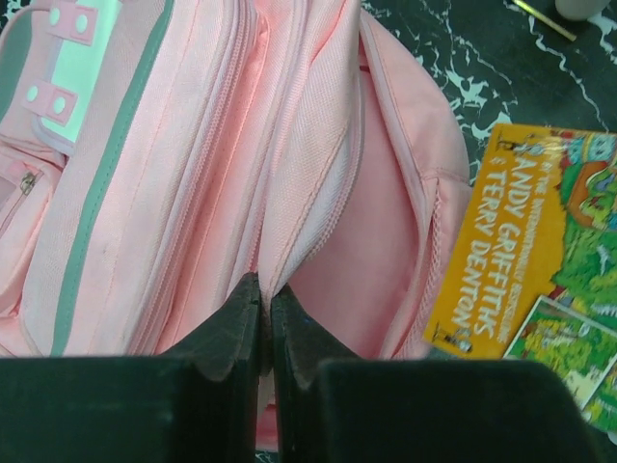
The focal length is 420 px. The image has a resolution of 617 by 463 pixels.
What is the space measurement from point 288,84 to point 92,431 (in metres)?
0.141

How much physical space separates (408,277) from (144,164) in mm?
189

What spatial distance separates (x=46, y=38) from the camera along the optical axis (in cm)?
30.3

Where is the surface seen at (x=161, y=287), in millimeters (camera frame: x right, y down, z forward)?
(-56, 22, 155)

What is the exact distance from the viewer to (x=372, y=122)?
260 millimetres

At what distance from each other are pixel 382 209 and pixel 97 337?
0.612 feet

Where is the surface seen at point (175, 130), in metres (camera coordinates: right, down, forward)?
(-0.051, -0.038, 0.155)

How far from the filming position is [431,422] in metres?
0.031

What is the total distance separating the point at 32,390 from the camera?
0.099 feet

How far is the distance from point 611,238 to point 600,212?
1.3cm

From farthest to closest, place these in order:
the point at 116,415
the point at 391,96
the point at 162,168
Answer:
the point at 391,96 > the point at 162,168 > the point at 116,415

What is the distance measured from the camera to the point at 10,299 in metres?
0.263

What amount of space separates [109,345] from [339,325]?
156mm

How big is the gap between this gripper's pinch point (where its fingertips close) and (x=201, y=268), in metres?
0.028

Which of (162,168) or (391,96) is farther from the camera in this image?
(391,96)

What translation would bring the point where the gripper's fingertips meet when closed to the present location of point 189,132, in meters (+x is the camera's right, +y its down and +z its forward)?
(-0.029, -0.056, 0.005)

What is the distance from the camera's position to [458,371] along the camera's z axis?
0.112ft

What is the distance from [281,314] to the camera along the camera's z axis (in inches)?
4.06

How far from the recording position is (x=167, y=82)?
15.9 cm

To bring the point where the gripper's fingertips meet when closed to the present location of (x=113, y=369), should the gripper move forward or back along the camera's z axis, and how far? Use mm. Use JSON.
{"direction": "back", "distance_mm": 117}

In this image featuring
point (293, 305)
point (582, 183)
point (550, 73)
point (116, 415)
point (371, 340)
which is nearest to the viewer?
point (116, 415)

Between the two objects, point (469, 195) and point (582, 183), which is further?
point (469, 195)

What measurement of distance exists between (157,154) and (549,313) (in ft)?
0.648

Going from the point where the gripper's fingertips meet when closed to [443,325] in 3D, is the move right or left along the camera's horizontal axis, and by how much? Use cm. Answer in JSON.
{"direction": "right", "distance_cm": 9.2}

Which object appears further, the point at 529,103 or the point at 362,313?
the point at 529,103

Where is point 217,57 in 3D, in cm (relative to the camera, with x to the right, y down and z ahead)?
(-3.4, -6.5, 15.3)

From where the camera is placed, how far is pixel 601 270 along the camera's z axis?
0.203m
